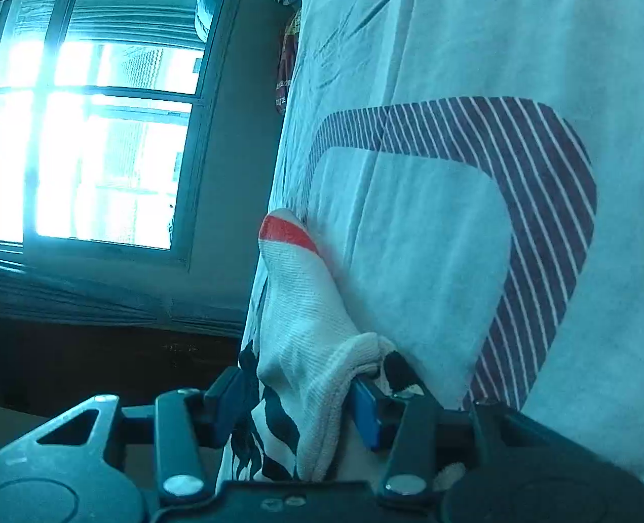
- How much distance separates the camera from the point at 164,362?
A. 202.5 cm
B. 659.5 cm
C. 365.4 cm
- A
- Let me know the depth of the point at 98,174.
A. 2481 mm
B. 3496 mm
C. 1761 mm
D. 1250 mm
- C
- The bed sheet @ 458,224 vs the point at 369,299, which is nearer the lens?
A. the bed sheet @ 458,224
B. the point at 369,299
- A
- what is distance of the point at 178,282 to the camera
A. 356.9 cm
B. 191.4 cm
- B
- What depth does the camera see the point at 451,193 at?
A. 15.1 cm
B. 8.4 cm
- A
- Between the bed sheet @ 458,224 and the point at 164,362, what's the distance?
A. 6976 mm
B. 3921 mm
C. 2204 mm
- C
